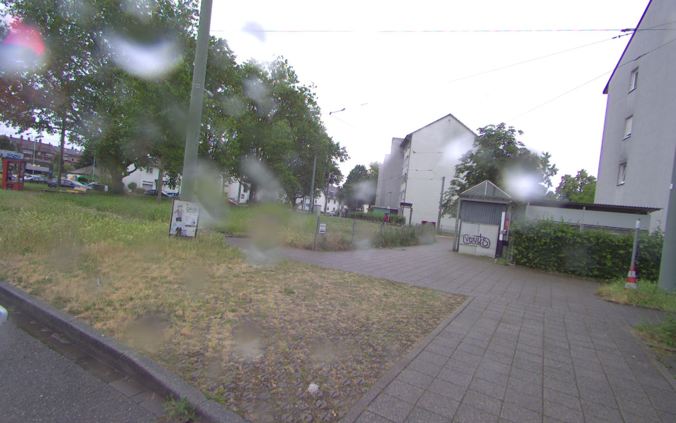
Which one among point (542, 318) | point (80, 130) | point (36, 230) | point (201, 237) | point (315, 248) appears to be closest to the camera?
point (542, 318)

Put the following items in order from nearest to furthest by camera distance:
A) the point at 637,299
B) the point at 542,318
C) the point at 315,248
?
the point at 542,318
the point at 637,299
the point at 315,248

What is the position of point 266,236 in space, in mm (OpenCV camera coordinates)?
(-2754, 947, 13719)

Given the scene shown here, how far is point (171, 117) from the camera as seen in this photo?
2127cm

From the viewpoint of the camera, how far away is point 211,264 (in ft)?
24.4

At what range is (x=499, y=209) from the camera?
608 inches

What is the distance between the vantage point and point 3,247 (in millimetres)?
6171

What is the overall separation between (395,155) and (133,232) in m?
57.5

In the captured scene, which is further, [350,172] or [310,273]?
[350,172]

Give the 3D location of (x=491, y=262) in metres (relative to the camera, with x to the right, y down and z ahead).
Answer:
(5.77, 1.85, 13.24)

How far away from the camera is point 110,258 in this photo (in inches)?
259

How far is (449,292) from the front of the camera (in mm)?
7247

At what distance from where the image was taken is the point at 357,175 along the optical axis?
246 feet

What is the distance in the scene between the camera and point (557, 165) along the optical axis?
216 ft

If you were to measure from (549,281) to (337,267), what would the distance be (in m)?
6.17

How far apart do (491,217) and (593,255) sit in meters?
4.71

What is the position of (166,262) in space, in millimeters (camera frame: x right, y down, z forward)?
(-3401, 965, 7058)

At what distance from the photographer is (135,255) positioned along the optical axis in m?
7.12

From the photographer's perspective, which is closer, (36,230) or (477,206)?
(36,230)

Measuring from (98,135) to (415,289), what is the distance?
2779cm

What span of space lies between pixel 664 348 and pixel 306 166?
42750 millimetres

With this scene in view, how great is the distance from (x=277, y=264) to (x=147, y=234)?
9.72ft

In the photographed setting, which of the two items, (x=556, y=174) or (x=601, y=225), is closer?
(x=601, y=225)
